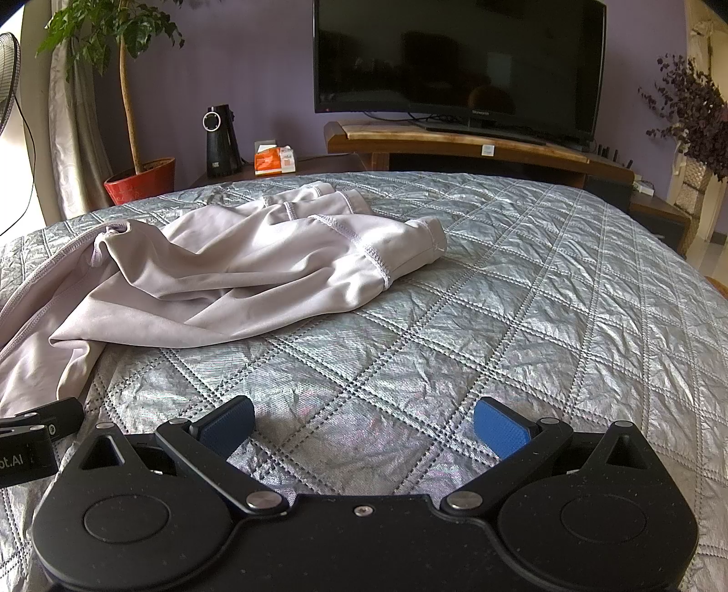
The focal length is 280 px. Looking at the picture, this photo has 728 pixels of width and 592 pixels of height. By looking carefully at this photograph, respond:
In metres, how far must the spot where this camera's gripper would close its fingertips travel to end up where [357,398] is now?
0.008

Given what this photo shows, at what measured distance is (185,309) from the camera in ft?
0.568

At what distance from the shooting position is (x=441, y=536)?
0.145 ft

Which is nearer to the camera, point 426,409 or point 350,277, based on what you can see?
point 426,409

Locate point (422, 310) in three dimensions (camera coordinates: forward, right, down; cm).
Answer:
(18.5, 3.9, -0.2)

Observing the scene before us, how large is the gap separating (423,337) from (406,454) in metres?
0.074

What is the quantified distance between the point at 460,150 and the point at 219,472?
749 mm

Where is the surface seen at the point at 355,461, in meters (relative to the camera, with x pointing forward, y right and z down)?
(0.110, -0.003, 0.062)

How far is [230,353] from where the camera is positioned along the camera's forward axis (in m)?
0.157

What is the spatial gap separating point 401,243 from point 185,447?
0.175m

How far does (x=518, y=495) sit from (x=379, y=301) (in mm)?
152

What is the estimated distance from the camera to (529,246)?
0.265m

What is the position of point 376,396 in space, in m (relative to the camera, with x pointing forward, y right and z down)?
(0.136, 0.007, 0.040)

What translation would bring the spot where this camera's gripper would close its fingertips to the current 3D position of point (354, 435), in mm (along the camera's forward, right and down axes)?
(-9, -5, 18)

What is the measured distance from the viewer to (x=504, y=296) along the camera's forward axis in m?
0.197

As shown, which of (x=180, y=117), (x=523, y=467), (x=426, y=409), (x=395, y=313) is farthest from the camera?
(x=180, y=117)

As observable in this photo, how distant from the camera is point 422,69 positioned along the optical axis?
55.6 cm

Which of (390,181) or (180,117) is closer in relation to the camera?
(390,181)

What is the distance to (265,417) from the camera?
12.6cm

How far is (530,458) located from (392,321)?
0.121 m

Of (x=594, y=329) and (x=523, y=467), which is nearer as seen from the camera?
(x=523, y=467)

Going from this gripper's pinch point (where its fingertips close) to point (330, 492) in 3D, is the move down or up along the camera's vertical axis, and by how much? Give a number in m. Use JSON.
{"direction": "down", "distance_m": 0.036}

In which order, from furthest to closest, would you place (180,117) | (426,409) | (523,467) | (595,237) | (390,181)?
(180,117) → (390,181) → (595,237) → (426,409) → (523,467)

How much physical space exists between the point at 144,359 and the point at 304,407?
0.120 meters

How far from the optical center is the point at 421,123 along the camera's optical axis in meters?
0.658

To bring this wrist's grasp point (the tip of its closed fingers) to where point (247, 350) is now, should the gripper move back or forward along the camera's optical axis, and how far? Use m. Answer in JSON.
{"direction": "forward", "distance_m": 0.030}

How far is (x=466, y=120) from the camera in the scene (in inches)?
25.79
